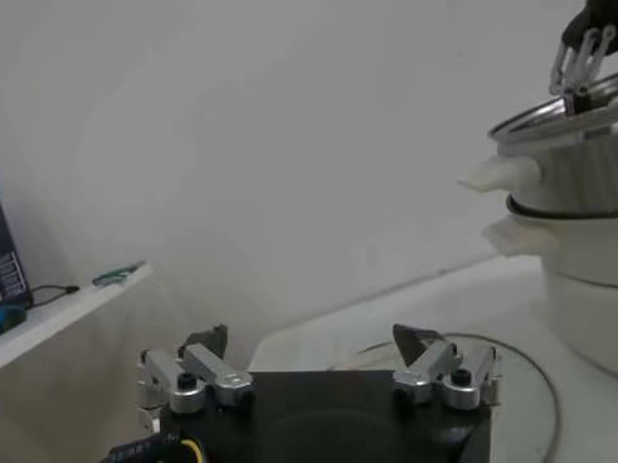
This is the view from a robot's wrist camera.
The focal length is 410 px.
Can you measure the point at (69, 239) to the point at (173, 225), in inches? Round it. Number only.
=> 8
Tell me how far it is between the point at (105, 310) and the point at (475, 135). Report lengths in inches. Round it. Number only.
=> 29
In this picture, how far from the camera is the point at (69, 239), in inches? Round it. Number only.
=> 30
